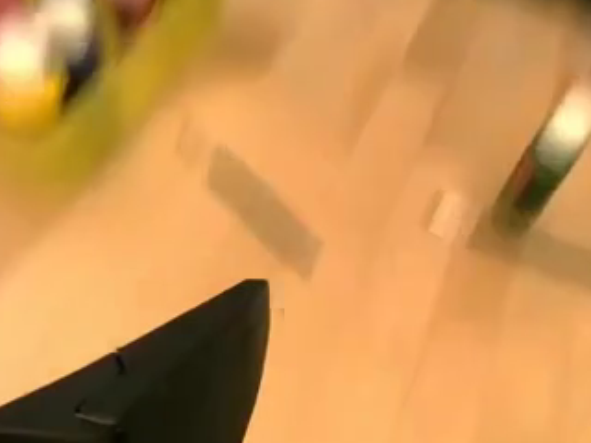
whats closer to the camera point (24, 229) or point (481, 141)
Answer: Between point (24, 229) and point (481, 141), the one that comes first in depth is point (24, 229).
which is deeper point (479, 102) or point (2, 8)
Answer: Comparing point (2, 8) and point (479, 102), the more distant object is point (479, 102).
dist point (2, 8) to point (309, 128)? A rough figure will do.
Answer: The real-world distance between point (2, 8) and point (309, 128) is approximately 22 centimeters.
What's the depth to point (309, 128)? A rough figure will do.
Answer: Relative to the camera, point (309, 128) sits at a depth of 47 centimeters.
how much deeper in the frame is point (183, 52) than point (23, 148)
A rough figure will do.
Answer: Subtracting the depth of point (23, 148) from that of point (183, 52) gives 13 centimeters.
distance from point (24, 229) to point (479, 102)? A rough figure will do.
Answer: The actual distance between point (24, 229) and point (479, 102) is close to 37 centimeters.
